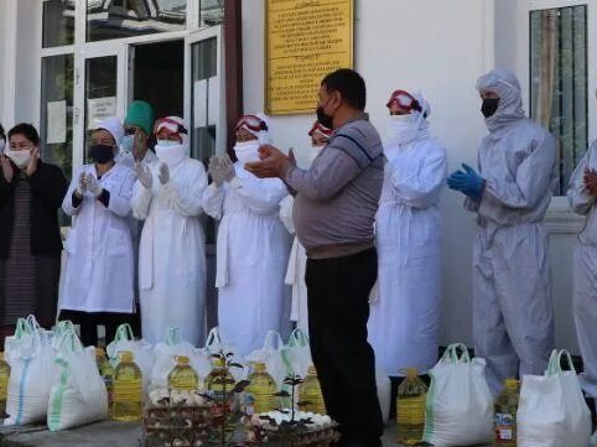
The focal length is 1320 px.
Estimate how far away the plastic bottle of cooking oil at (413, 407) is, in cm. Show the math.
Endpoints: (413, 368), (409, 446)
Real size ≈ 34.0 cm
Size in pixels = √((413 - 409)² + (446 - 368)²) = 78 px
Distance = focal length × real size / size in pixels = 1320 × 34.0 / 78 = 575.4 cm
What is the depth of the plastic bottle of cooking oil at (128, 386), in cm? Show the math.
Endpoints: (126, 349), (126, 421)
Real size ≈ 34.5 cm
Size in pixels = 421 - 349 = 72 px
Distance = focal length × real size / size in pixels = 1320 × 34.5 / 72 = 632.5 cm
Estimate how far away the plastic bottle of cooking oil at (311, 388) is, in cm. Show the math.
Endpoints: (311, 362), (320, 414)
Real size ≈ 23.5 cm
Size in pixels = √((320 - 311)² + (414 - 362)²) = 53 px
Distance = focal length × real size / size in pixels = 1320 × 23.5 / 53 = 585.3 cm
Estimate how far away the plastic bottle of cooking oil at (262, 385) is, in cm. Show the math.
Endpoints: (252, 358), (270, 411)
Real size ≈ 24.9 cm
Size in pixels = √((270 - 252)² + (411 - 358)²) = 56 px
Distance = focal length × real size / size in pixels = 1320 × 24.9 / 56 = 586.9 cm
